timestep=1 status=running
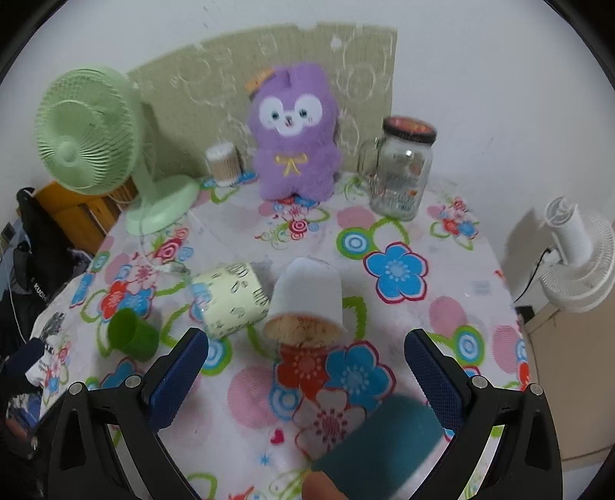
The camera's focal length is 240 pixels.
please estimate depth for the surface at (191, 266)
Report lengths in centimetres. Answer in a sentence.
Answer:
The range from the camera to the surface at (191, 266) is 30.2 centimetres.
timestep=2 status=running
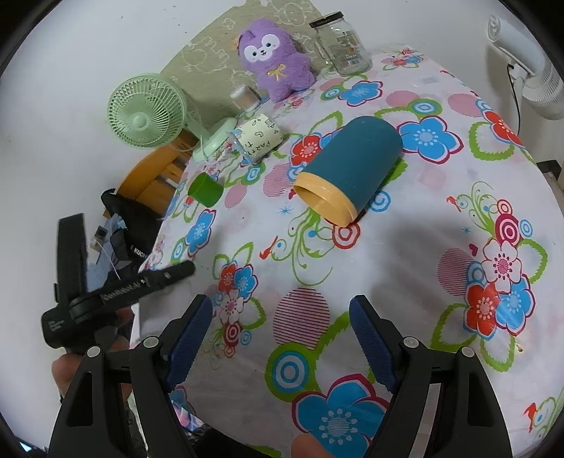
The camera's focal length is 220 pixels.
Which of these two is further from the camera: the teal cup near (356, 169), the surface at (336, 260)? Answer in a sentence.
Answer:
In terms of distance to the camera, between the teal cup near (356, 169) and the surface at (336, 260) the larger belongs to the surface at (336, 260).
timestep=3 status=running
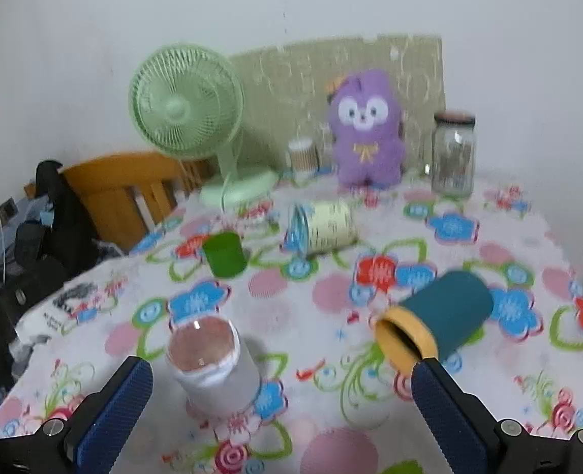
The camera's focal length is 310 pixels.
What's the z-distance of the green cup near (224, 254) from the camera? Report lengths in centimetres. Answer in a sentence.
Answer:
The distance from the camera to the green cup near (224, 254) is 38.7 centimetres.
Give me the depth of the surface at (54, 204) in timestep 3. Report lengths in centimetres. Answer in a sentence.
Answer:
The distance between the lens and the surface at (54, 204) in timestep 3 is 77.6 centimetres.
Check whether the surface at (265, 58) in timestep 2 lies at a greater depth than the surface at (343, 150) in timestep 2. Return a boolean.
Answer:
True
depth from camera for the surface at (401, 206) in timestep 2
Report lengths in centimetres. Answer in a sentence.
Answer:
The picture puts the surface at (401, 206) in timestep 2 at a depth of 17.4 centimetres.
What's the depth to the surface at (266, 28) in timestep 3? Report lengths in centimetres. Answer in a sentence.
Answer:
Along the camera's viewing axis, the surface at (266, 28) in timestep 3 is 55.0 centimetres out.
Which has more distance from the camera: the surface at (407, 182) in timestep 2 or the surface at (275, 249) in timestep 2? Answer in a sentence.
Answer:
Between the surface at (275, 249) in timestep 2 and the surface at (407, 182) in timestep 2, the more distant from the lens is the surface at (275, 249) in timestep 2.
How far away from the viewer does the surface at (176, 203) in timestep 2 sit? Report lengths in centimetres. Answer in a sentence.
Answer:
Relative to the camera, the surface at (176, 203) in timestep 2 sits at a depth of 51.5 centimetres.
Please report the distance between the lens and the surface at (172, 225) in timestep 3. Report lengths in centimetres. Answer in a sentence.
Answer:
From the lens, the surface at (172, 225) in timestep 3 is about 58.3 centimetres away.
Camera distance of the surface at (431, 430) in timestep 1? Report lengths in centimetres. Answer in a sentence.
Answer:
Relative to the camera, the surface at (431, 430) in timestep 1 sits at a depth of 12.5 centimetres.
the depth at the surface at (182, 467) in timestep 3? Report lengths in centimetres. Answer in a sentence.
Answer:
Measured from the camera, the surface at (182, 467) in timestep 3 is 19.4 centimetres away.
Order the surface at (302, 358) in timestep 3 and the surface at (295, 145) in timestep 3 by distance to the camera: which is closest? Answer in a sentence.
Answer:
Comparing the surface at (302, 358) in timestep 3 with the surface at (295, 145) in timestep 3, the nearer to the camera is the surface at (302, 358) in timestep 3.
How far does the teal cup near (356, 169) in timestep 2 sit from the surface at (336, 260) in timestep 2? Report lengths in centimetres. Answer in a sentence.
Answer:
The 3D distance between the surface at (336, 260) in timestep 2 and the teal cup near (356, 169) in timestep 2 comes to 8.2 centimetres.
